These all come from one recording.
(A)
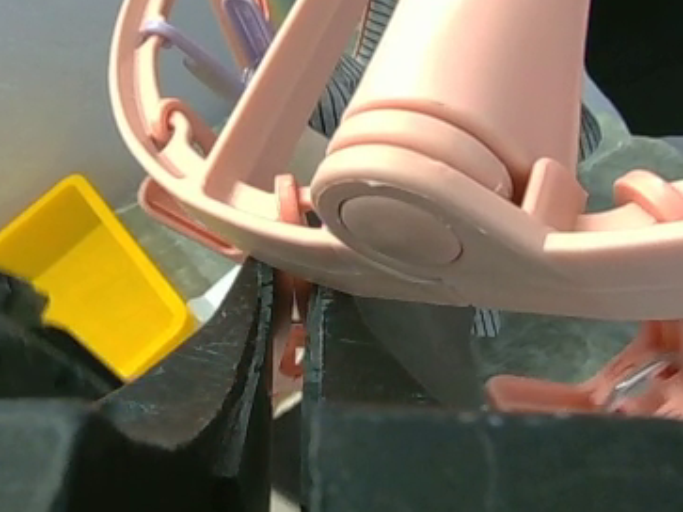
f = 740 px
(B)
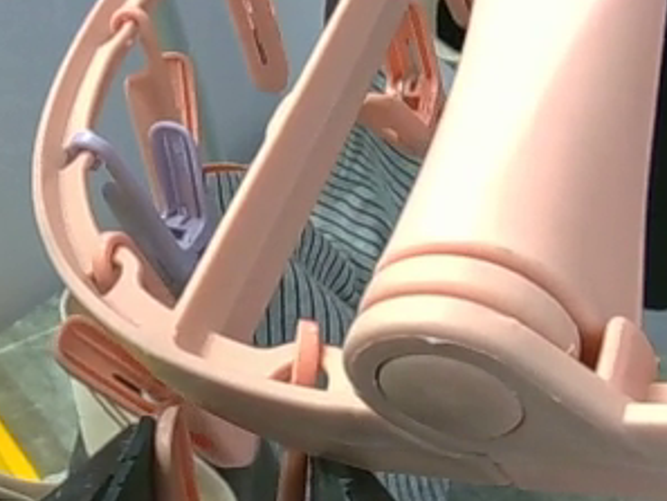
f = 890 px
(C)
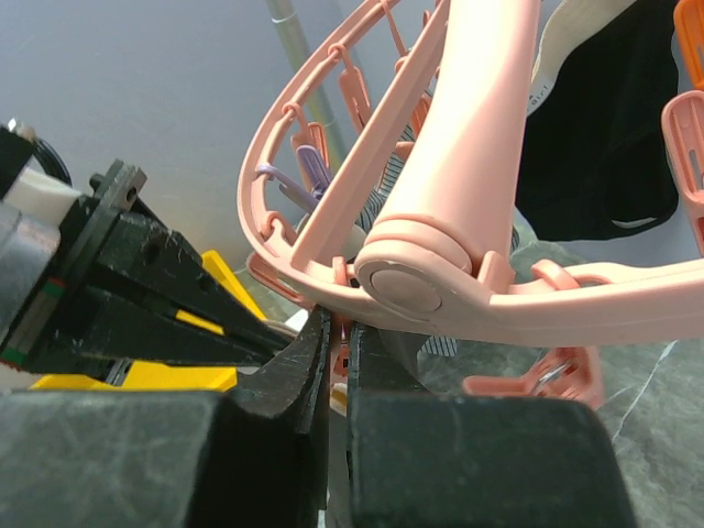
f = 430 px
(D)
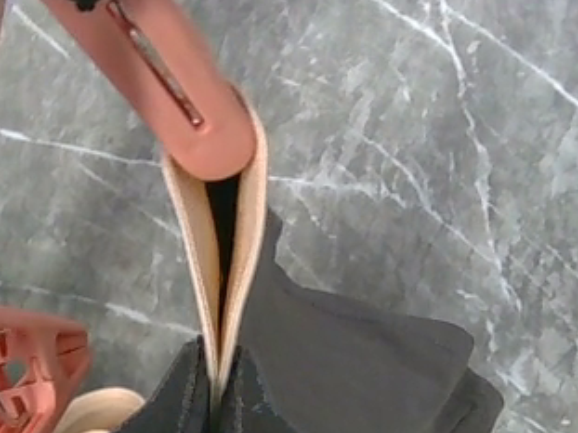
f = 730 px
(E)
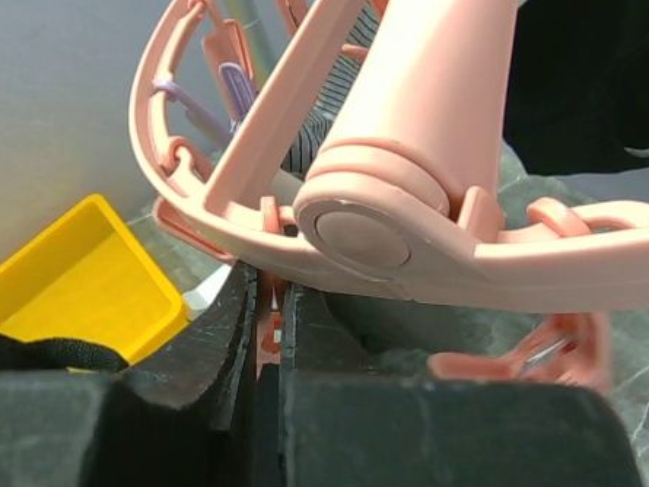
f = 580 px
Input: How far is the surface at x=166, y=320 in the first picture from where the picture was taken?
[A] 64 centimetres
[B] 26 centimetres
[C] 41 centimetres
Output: [A] 64 centimetres
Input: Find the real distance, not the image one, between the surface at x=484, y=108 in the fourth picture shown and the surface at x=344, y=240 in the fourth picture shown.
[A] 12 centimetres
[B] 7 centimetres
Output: [A] 12 centimetres
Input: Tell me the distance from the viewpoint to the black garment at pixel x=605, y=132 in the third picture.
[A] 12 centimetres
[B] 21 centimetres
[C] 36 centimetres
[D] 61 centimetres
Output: [C] 36 centimetres
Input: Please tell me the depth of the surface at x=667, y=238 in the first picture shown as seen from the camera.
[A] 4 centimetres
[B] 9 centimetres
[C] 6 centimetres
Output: [B] 9 centimetres
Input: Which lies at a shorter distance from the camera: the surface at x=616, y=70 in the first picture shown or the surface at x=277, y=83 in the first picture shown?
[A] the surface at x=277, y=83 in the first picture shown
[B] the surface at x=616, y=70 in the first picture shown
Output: [A] the surface at x=277, y=83 in the first picture shown
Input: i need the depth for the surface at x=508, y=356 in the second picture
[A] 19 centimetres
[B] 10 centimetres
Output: [B] 10 centimetres
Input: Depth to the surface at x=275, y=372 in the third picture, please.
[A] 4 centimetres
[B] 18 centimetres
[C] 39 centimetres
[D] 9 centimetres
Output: [D] 9 centimetres
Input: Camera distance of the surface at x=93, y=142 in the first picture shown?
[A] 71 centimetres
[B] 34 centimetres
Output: [A] 71 centimetres
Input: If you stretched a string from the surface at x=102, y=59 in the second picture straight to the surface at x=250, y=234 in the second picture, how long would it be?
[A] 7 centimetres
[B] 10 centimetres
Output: [A] 7 centimetres
